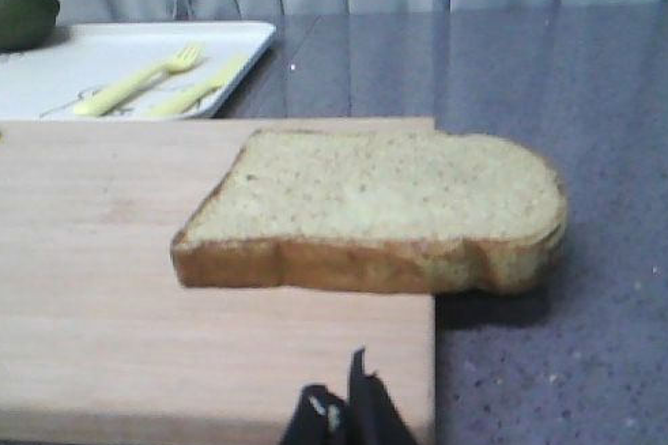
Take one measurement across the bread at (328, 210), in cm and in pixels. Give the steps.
Actual span ≈ 14.0 cm
Endpoints: (196, 209), (566, 213)
Span in the image = √((566 − 196)² + (213 − 209)²) = 370 px
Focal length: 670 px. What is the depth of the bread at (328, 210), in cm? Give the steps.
Distance from the camera = focal length × actual span ÷ span in the image = 670 × 14.0 ÷ 370 = 25.4 cm
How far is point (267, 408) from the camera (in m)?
0.19
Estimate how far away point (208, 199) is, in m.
0.27
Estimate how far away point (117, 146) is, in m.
0.38
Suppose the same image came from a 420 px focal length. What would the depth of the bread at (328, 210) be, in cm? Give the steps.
Distance from the camera = focal length × actual span ÷ span in the image = 420 × 14.0 ÷ 370 = 15.9 cm
